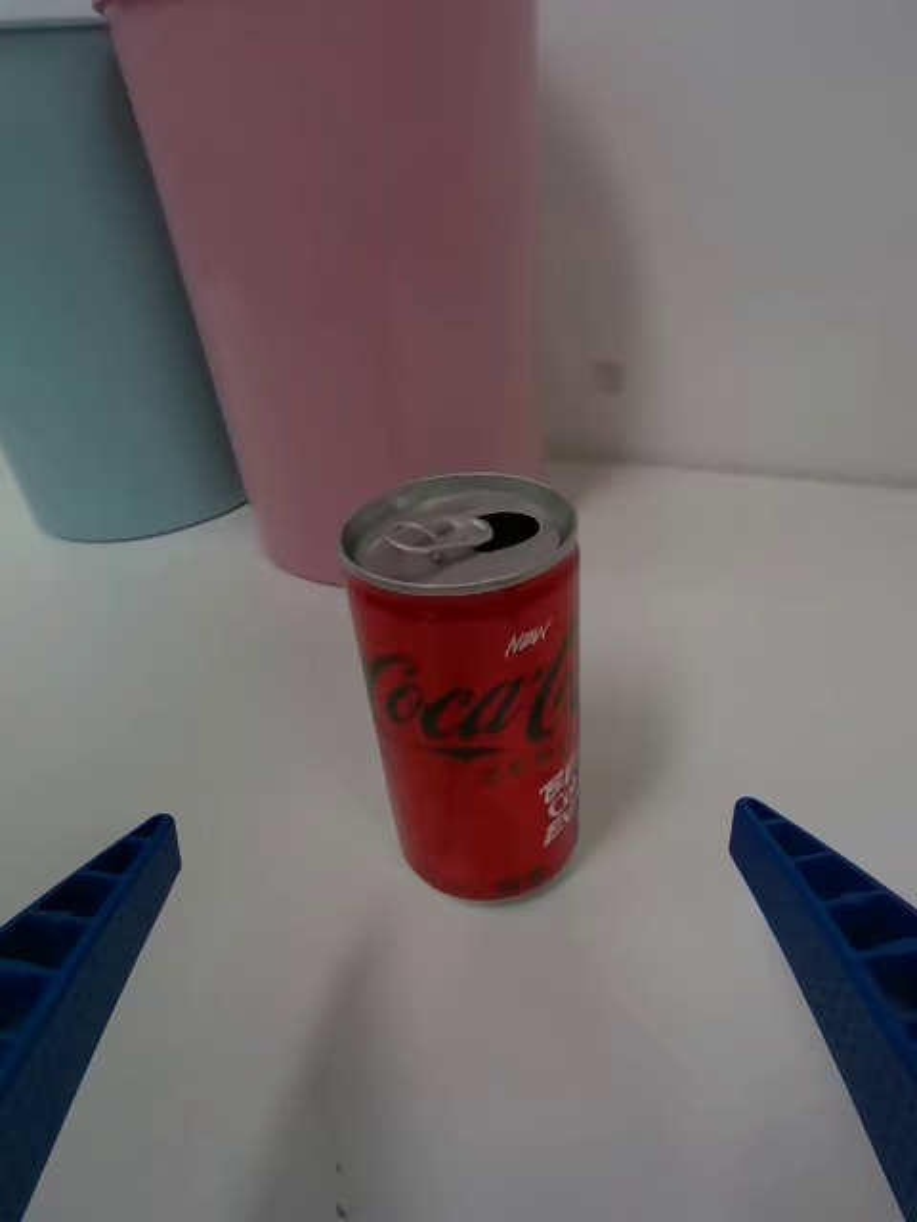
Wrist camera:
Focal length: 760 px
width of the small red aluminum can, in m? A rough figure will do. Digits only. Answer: 0.05
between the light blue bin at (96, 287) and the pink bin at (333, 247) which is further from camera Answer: light blue bin
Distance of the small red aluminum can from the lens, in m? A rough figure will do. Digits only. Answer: 0.15
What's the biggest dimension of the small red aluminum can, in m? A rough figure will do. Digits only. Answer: 0.11
